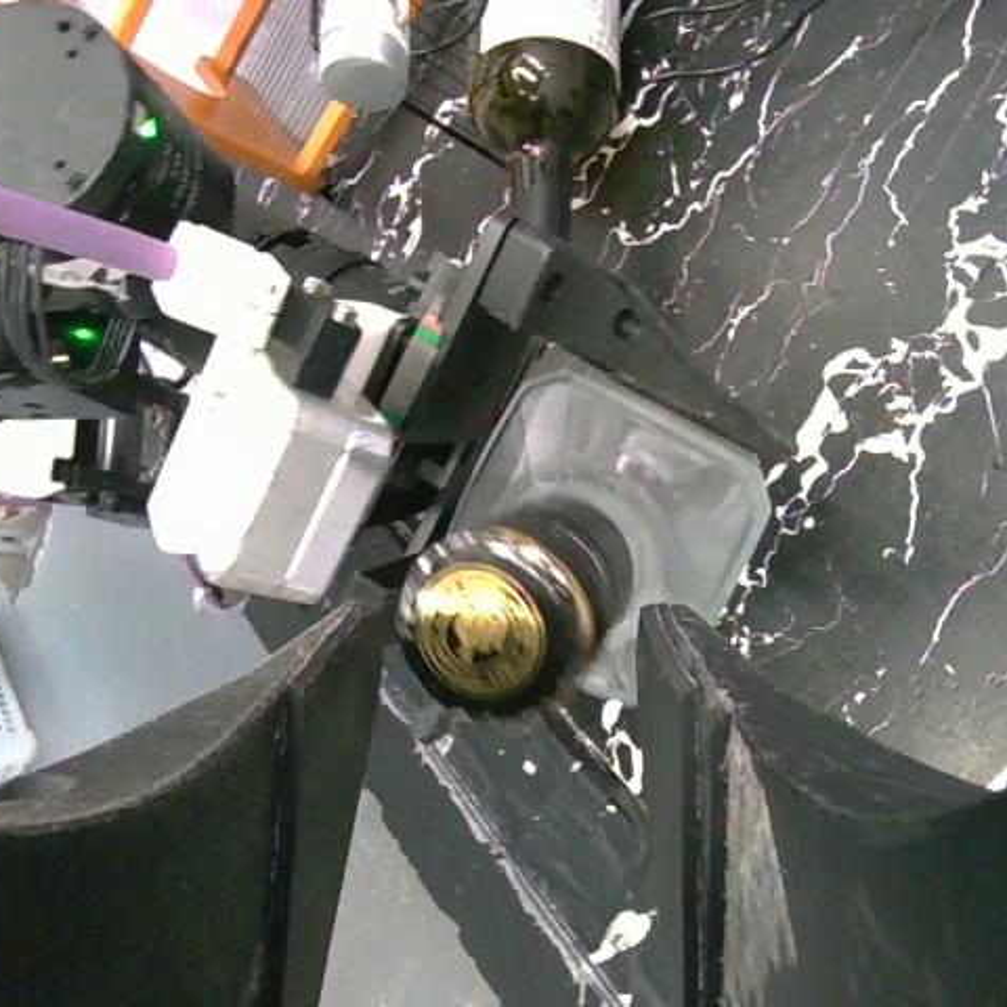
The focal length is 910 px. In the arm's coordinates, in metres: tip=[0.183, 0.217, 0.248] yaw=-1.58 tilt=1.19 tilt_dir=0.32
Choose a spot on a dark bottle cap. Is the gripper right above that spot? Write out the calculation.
Dark bottle cap: at (515, 592)
Where the gripper would land: (942, 657)
Gap right in the picture: about -0.011 m
Gap up in the picture: about 0.007 m
Picture right, in the arm's axes = (cos(yaw), sin(yaw)) = (cos(-1.58), sin(-1.58)) = (-0.009, -1.000)
Picture up, in the arm's axes = (-sin(yaw), cos(yaw)) = (1.000, -0.009)
Move = gap right * picture right + gap up * picture up = -0.011 * (-0.009, -1.000) + 0.007 * (1.000, -0.009) = (0.007, 0.011) m
Target = tip + move = (0.183, 0.217) + (0.007, 0.011) = (0.190, 0.228) m
Length of the move = sqrt(0.007^2 + 0.011^2) = 0.013 m
Lined up (within 0.02 m)? 0.013 < 0.02, so yes
